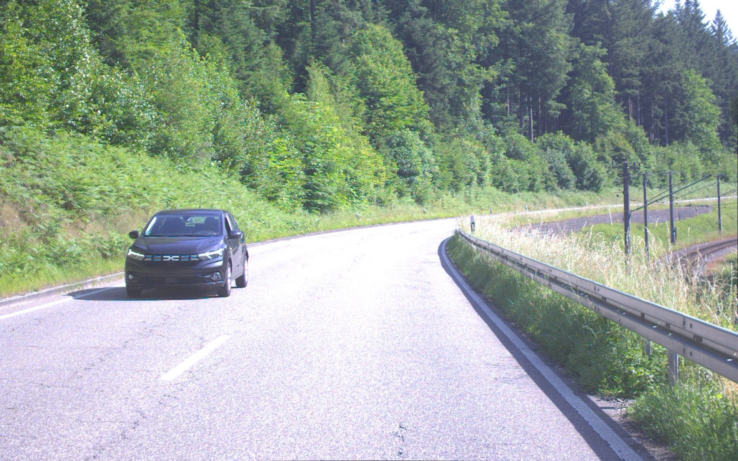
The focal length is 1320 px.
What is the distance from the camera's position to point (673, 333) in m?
10.3

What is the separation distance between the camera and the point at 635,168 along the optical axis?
65514 millimetres

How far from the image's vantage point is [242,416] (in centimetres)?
969

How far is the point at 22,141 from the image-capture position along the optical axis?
99.0ft

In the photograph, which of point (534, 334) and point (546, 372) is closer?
point (546, 372)

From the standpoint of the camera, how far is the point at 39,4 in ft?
104

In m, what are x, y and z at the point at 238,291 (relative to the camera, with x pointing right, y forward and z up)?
(-2.24, 23.18, -1.15)

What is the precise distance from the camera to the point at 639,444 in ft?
29.0

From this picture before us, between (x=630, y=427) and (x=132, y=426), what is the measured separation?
3.57 m

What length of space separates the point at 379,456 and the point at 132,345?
6.94 meters

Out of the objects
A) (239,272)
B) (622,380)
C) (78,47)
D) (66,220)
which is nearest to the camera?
(622,380)

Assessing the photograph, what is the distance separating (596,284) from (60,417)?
6455 millimetres

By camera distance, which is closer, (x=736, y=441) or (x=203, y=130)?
(x=736, y=441)

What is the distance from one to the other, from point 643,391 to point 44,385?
5107 millimetres

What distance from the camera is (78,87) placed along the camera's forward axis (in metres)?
37.0

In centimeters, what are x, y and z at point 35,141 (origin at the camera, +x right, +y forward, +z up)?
(-769, 3062, 196)

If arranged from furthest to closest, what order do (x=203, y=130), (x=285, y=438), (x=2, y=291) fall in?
1. (x=203, y=130)
2. (x=2, y=291)
3. (x=285, y=438)

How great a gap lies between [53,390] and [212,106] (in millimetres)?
46356

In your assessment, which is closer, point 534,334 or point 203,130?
point 534,334

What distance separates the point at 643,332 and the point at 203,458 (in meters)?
5.30

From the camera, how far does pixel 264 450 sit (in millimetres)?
8479

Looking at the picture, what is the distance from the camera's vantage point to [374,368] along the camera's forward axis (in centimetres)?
1276

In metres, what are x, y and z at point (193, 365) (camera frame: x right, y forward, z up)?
(-1.68, 12.79, -1.35)
